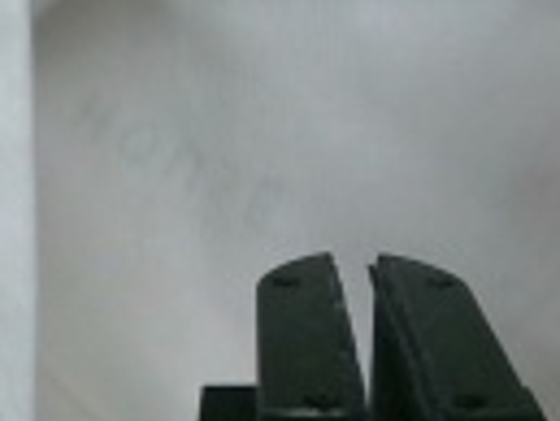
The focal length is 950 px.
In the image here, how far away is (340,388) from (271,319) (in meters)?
0.01

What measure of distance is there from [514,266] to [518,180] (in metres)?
0.01

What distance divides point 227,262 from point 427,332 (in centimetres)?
8.3

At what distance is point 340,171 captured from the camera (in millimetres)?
163

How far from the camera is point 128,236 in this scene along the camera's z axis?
6.81 inches

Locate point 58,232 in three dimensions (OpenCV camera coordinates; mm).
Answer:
(-41, 4, 174)

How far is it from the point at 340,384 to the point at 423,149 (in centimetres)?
8.5

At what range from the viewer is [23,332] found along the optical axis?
119 mm

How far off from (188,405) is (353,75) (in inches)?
2.48

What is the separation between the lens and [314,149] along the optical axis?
0.544 ft

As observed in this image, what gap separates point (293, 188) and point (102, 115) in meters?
0.05

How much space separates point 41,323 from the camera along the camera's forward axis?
0.531 ft

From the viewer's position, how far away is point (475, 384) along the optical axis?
79 millimetres

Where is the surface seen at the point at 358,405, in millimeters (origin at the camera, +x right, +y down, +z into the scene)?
(6, 16, 77)

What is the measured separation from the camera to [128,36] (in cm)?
19.2

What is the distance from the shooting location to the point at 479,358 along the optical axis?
83 millimetres

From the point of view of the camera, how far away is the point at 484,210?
0.504 ft

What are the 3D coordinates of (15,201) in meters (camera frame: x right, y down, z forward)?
(-0.034, -0.001, 0.121)
